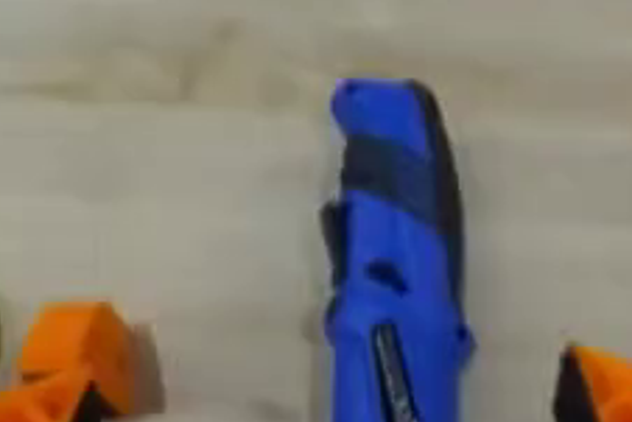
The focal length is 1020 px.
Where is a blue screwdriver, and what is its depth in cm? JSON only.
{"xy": [392, 219], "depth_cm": 39.0}
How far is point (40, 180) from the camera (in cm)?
44.0
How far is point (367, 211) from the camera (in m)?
0.393
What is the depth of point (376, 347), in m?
0.371
